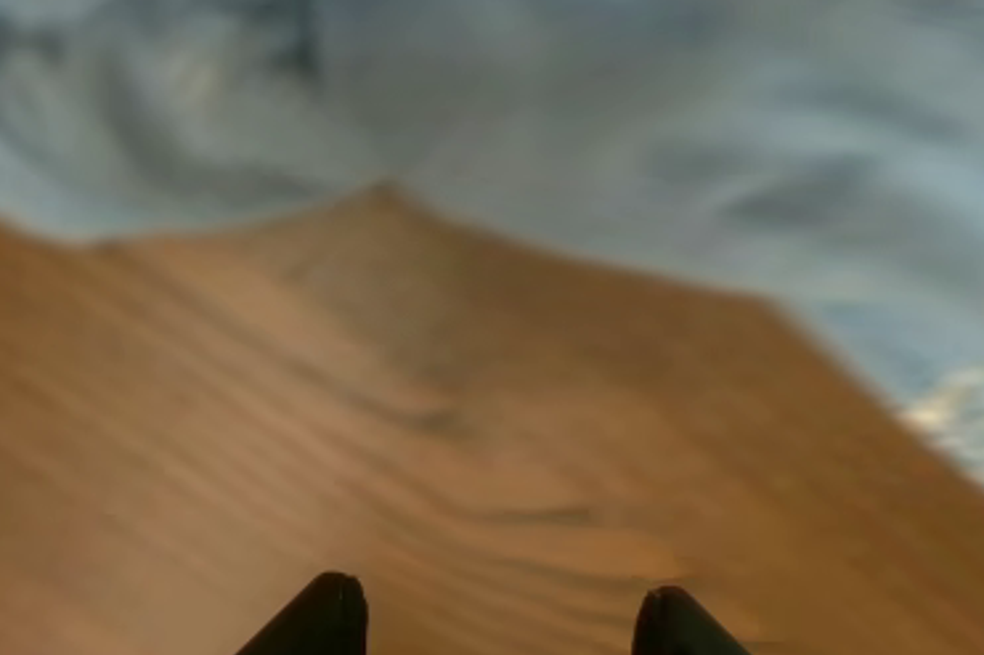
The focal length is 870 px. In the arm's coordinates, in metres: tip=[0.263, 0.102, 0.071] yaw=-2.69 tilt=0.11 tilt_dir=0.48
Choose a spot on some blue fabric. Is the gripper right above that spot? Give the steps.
Blue fabric: pixel (879, 78)
Going straight down, the gripper lands at: (551, 299)
Offset right in the image ≈ 0.055 m
Offset up in the image ≈ 0.044 m
Image right, in the arm's axes = (cos(yaw), sin(yaw)) = (cos(-2.69), sin(-2.69)) = (-0.900, -0.436)
Image up, in the arm's axes = (-sin(yaw), cos(yaw)) = (0.436, -0.900)
Move = offset right · image right + offset up · image up = 0.055 · (-0.900, -0.436) + 0.044 · (0.436, -0.900) = (-0.030, -0.064) m
New position = tip + move = (0.263, 0.102) + (-0.030, -0.064) = (0.233, 0.038) m
Distance to move = √((-0.030)² + (-0.064)²) = 0.071 m
Lined up (within 0.02 m)? 0.071 ≥ 0.02, so no
